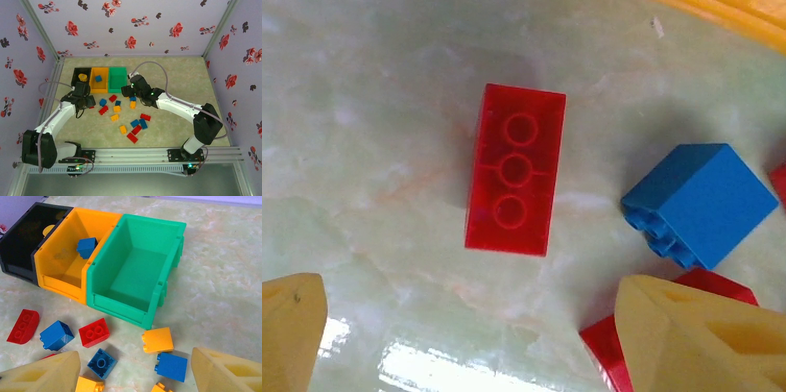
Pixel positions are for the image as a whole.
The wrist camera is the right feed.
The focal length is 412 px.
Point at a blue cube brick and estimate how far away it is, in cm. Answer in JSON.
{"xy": [700, 202], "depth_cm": 15.3}
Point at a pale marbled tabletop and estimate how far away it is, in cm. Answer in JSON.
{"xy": [288, 100], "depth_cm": 17.6}
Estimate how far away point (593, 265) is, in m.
0.182
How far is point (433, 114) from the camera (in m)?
0.180
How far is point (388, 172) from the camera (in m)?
0.178
